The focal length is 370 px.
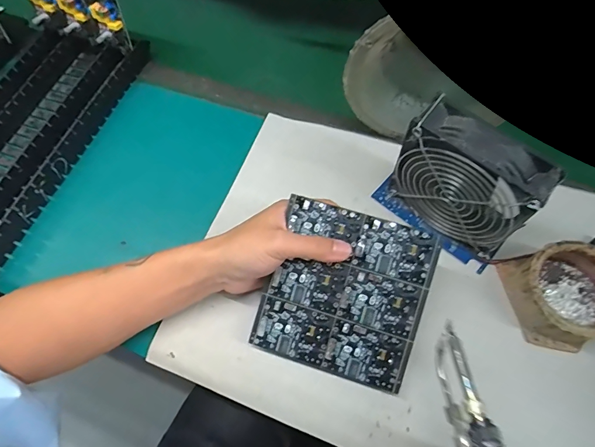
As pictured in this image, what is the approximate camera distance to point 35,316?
0.315 metres

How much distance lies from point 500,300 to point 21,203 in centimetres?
51.0

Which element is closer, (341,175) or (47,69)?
(341,175)

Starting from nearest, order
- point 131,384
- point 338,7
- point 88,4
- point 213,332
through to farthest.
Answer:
1. point 213,332
2. point 88,4
3. point 338,7
4. point 131,384

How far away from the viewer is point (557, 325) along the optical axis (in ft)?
1.035

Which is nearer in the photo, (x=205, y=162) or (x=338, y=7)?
(x=205, y=162)

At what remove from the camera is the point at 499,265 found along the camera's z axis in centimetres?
37.4

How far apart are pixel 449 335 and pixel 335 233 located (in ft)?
0.398

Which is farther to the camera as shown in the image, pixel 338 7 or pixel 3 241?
pixel 338 7

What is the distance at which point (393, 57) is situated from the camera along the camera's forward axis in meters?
0.394

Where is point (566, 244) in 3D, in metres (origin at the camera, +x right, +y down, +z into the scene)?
(0.245, 0.019, 0.340)

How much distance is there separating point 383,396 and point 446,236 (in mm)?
168

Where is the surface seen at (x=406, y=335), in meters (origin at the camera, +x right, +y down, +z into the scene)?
(0.093, 0.096, 0.320)

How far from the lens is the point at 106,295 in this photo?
328 millimetres

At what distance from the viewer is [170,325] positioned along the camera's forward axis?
0.368 m

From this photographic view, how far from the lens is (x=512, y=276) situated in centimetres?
36.7

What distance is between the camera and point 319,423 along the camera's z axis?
1.088ft

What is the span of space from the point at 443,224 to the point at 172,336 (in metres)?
0.290

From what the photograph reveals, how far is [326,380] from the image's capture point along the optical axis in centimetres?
34.4

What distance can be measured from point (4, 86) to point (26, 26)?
12.2 cm

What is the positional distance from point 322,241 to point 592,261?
0.820ft

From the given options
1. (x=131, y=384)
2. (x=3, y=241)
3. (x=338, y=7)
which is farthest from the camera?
(x=131, y=384)

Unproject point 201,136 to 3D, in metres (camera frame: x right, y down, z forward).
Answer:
(-0.118, -0.107, 0.458)
